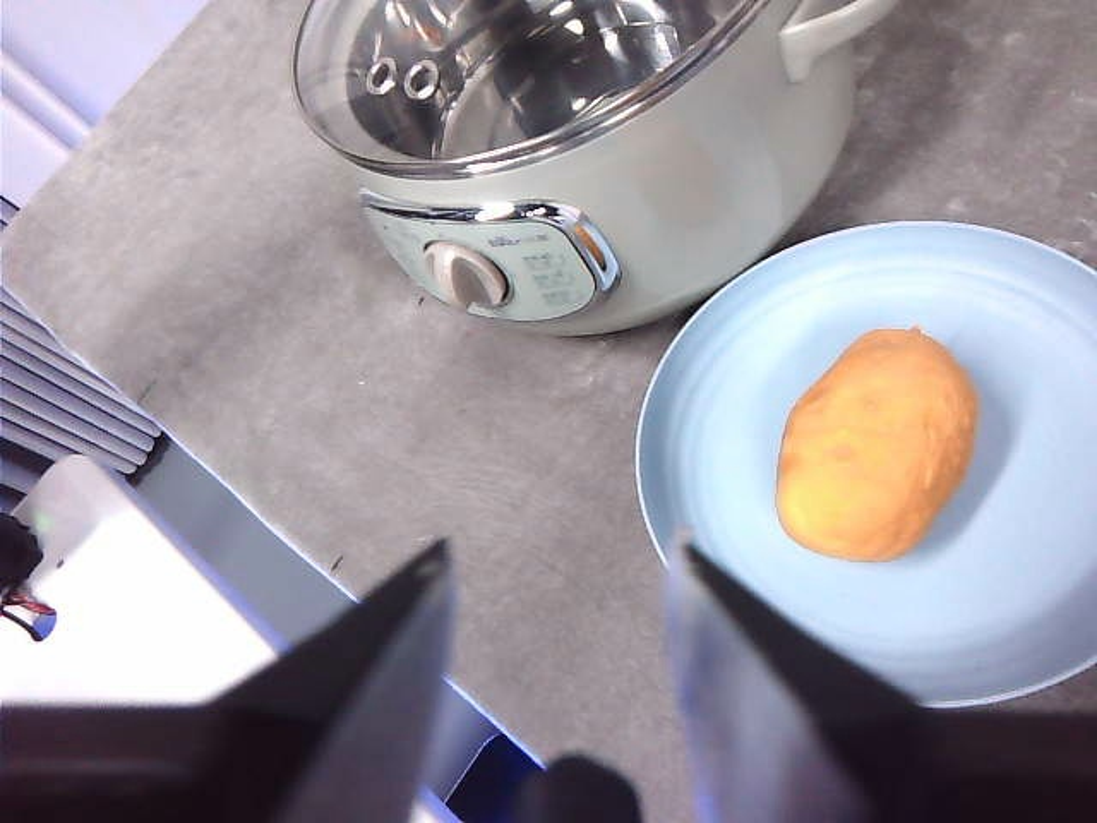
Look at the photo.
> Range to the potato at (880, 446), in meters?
0.264 meters, roughly.
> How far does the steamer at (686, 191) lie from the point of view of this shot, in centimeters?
Roughly 30.5 centimeters from the viewpoint.
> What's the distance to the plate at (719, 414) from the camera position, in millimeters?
About 348 millimeters.
